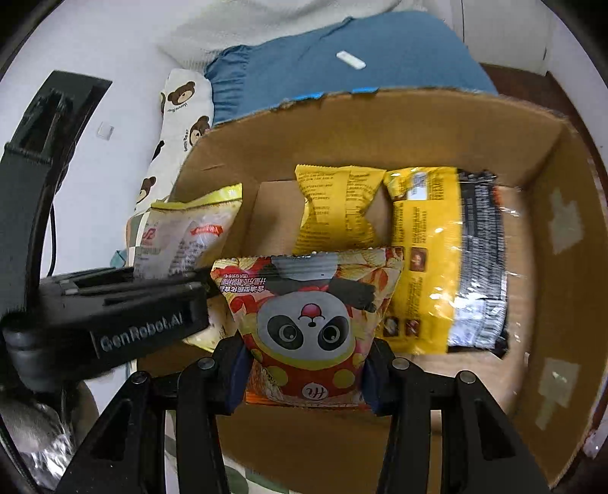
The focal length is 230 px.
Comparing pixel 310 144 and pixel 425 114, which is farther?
pixel 310 144

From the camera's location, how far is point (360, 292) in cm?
7.9

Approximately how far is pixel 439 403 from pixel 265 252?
0.226 m

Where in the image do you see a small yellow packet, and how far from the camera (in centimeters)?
(333, 208), 19.1 centimeters

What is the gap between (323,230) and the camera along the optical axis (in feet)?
0.651

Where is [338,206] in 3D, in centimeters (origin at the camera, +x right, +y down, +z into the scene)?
(3.0, -4.2, 18.9)

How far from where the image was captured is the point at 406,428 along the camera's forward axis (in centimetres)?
4.6

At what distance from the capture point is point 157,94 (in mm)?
900

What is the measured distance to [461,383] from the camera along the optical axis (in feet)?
0.194

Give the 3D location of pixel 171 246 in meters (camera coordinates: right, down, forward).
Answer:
(-0.081, -0.007, 0.131)

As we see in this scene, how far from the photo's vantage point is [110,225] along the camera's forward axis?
76.7 cm

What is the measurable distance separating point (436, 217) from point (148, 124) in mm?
1354

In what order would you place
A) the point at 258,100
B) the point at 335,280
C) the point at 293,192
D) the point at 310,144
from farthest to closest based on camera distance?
the point at 258,100 → the point at 293,192 → the point at 310,144 → the point at 335,280

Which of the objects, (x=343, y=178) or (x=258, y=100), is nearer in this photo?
(x=343, y=178)

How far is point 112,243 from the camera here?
2.566 feet

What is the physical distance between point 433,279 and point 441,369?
0.082 metres

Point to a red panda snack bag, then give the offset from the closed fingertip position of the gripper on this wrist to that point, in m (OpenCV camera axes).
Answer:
(308,327), offset (0.001, -0.012, -0.048)

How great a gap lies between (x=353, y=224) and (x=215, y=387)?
0.157m

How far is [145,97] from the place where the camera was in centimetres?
83.4
